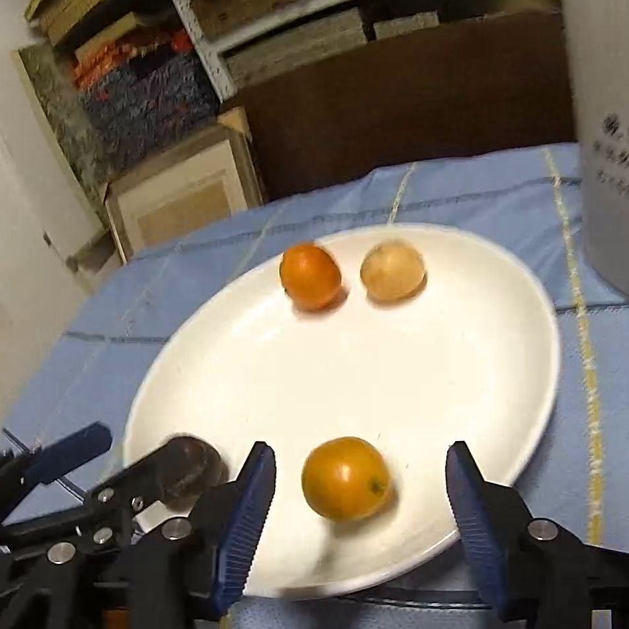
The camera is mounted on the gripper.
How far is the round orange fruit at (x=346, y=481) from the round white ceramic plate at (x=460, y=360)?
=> roughly 10.0 cm
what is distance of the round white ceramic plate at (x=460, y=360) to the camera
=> It's about 22.2 cm away.
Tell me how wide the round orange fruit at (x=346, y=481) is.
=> Just about 3.7 cm.
